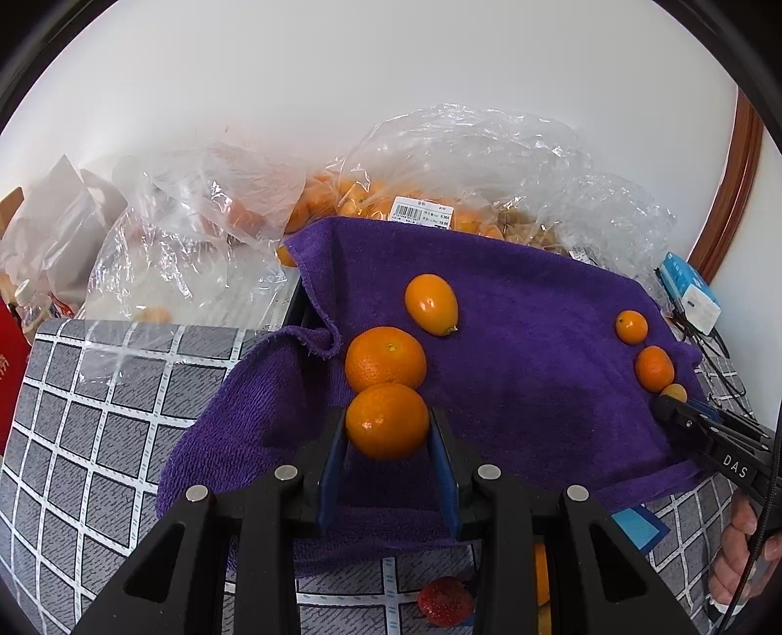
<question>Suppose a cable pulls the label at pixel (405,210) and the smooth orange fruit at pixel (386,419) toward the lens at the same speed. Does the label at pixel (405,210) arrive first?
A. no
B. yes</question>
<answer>A.</answer>
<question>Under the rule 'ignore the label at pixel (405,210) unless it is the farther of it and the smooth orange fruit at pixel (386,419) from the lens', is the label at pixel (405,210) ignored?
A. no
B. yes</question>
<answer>A.</answer>
